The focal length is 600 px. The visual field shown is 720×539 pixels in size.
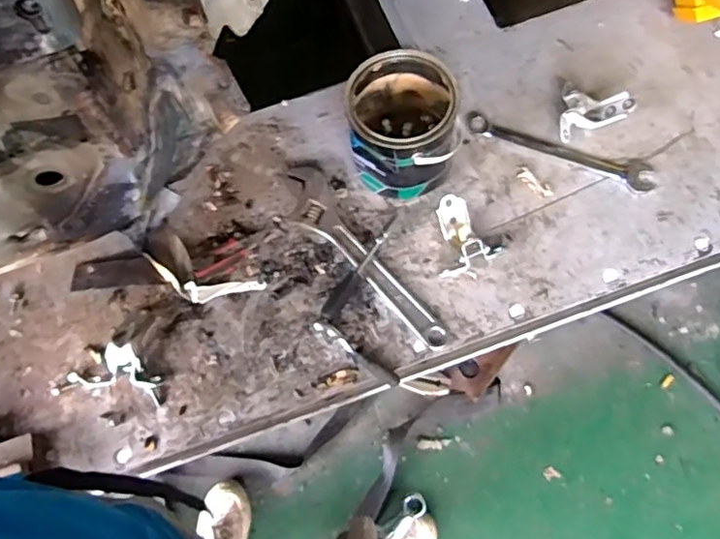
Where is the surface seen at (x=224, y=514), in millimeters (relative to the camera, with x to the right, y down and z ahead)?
(-281, 508, 1236)

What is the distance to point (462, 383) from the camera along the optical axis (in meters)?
1.35

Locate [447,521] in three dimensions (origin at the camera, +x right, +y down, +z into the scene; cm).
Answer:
(18.8, 54.2, 128.6)

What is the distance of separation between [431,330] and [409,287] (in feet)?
0.25

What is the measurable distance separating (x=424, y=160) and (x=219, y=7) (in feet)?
1.11

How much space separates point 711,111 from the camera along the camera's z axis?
38.10 inches

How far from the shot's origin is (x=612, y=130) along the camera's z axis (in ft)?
3.13

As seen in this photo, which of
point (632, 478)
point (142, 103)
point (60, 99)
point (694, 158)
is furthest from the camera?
point (632, 478)

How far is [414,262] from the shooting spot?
0.90 meters

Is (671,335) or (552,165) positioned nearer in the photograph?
(552,165)

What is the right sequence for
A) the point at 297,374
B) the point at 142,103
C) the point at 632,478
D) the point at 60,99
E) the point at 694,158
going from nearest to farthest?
the point at 60,99, the point at 142,103, the point at 297,374, the point at 694,158, the point at 632,478

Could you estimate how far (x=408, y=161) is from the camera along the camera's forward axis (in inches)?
32.47

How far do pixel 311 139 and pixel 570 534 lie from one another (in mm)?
958

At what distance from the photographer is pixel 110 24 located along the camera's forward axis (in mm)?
392

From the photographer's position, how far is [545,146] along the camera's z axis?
958 mm

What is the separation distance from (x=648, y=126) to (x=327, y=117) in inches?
20.46

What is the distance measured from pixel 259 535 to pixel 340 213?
29.84 inches

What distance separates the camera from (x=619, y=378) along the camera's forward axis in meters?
1.37

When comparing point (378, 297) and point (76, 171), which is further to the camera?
point (378, 297)

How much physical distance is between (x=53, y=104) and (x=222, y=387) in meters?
0.54

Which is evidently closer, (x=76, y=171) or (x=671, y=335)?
(x=76, y=171)

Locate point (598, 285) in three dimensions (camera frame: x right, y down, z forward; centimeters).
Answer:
(34.9, 2.4, 87.3)

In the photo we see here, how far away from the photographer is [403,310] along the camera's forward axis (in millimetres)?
874
